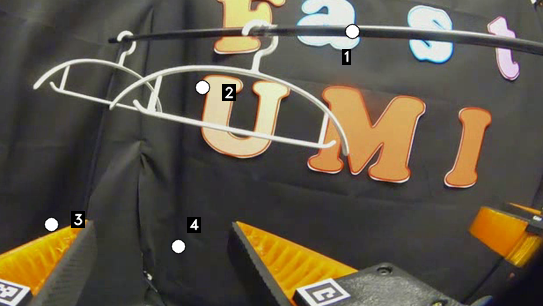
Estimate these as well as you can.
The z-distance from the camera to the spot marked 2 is 1035 millimetres.
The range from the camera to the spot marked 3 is 673 millimetres.
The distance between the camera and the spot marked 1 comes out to 382 millimetres.
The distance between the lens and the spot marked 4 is 1076 millimetres.
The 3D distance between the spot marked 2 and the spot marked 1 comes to 771 millimetres.
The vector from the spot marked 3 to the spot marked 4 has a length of 525 millimetres.
